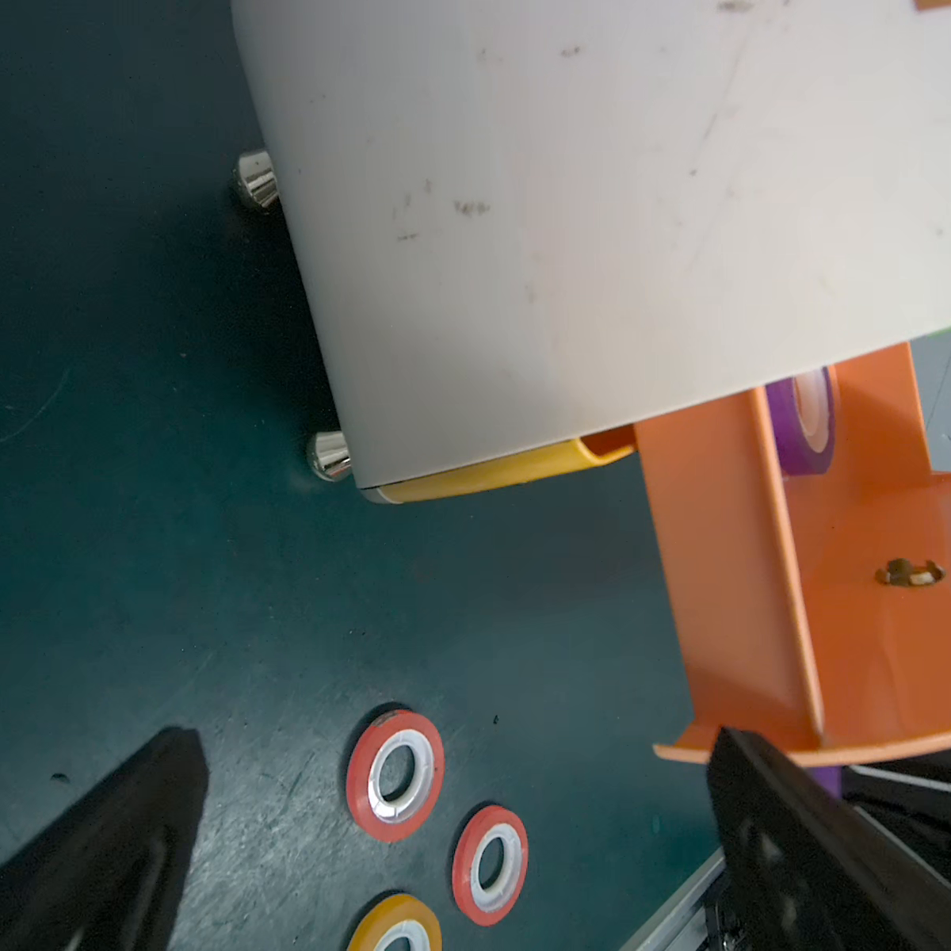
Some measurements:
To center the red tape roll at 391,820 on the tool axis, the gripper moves 3.4 centimetres left and 17.4 centimetres down.
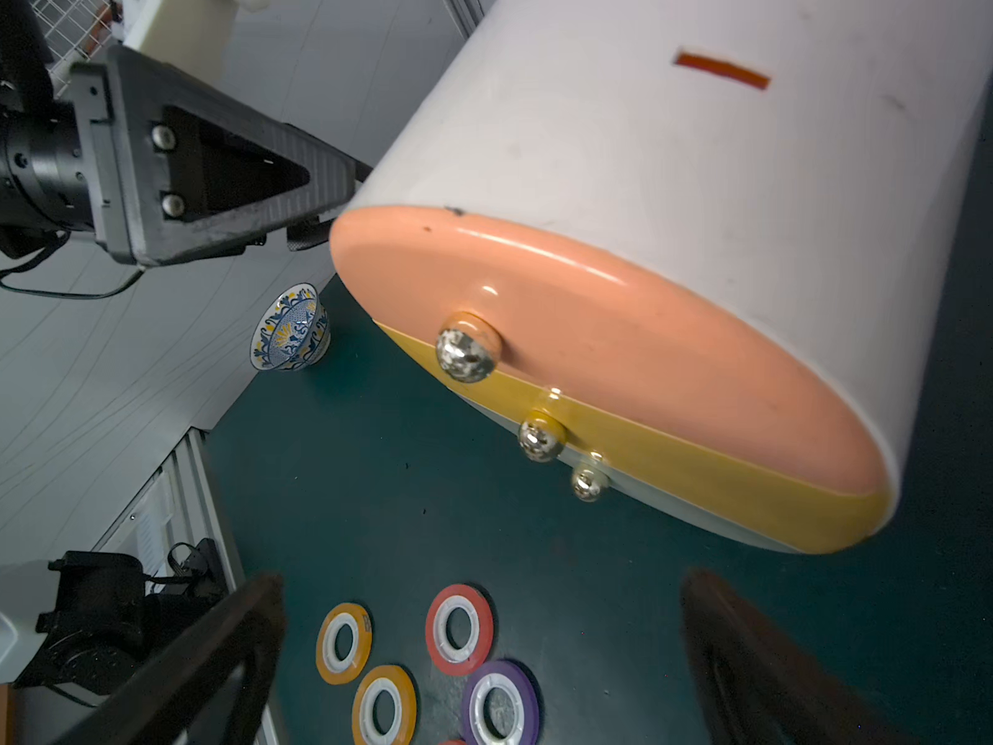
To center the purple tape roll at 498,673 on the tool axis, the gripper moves 1.7 centimetres right and 21.2 centimetres down.
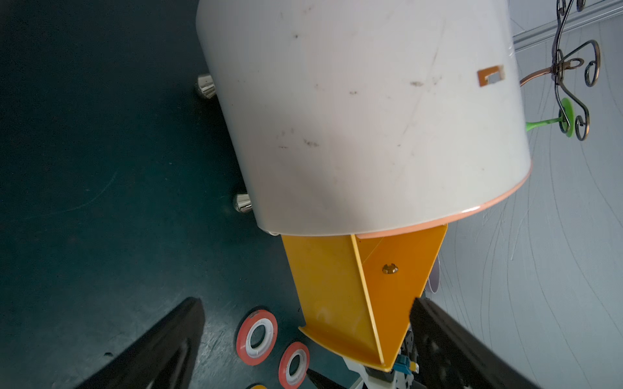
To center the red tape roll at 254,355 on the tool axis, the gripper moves 6.4 centimetres left and 19.2 centimetres down.
